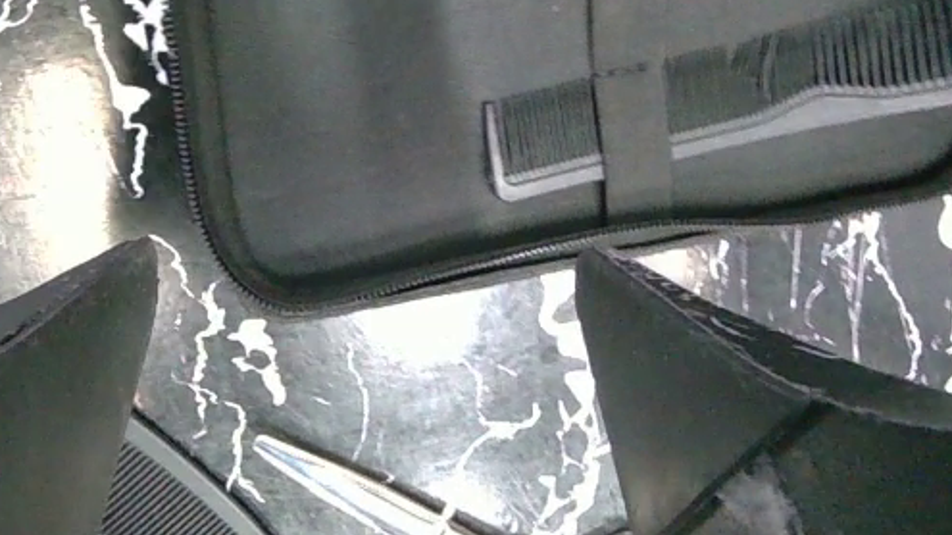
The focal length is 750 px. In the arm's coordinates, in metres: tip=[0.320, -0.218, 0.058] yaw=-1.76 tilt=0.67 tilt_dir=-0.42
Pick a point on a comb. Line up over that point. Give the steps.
Comb: at (899, 60)
Spot straight below the gripper: (334, 200)
Offset right in the image ≈ 0.154 m
Offset up in the image ≈ 0.038 m
Image right, in the arm's axes = (cos(yaw), sin(yaw)) = (cos(-1.76), sin(-1.76)) = (-0.188, -0.982)
Image up, in the arm's axes = (-sin(yaw), cos(yaw)) = (0.982, -0.188)
Move = offset right × image right + offset up × image up = 0.154 × (-0.188, -0.982) + 0.038 × (0.982, -0.188) = (0.008, -0.158) m
Goal = tip + move = (0.320, -0.218) + (0.008, -0.158) = (0.328, -0.376) m
Length of the move = √(0.008² + (-0.158)²) = 0.158 m
Lined up before moving (within 0.02 m)? 0.158 ≥ 0.02, so no
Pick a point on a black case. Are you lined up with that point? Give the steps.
Black case: at (381, 81)
Spot straight below the gripper: (334, 200)
Offset right in the image ≈ 0.012 m
Offset up in the image ≈ 0.031 m
Image right, in the arm's axes = (cos(yaw), sin(yaw)) = (cos(-1.76), sin(-1.76)) = (-0.188, -0.982)
Image up, in the arm's axes = (-sin(yaw), cos(yaw)) = (0.982, -0.188)
Move = offset right × image right + offset up × image up = 0.012 × (-0.188, -0.982) + 0.031 × (0.982, -0.188) = (0.028, -0.018) m
Goal = tip + move = (0.320, -0.218) + (0.028, -0.018) = (0.348, -0.236) m
Length of the move = √(0.028² + (-0.018)²) = 0.033 m
Lined up (within 0.02 m)? 0.033 ≥ 0.02, so no
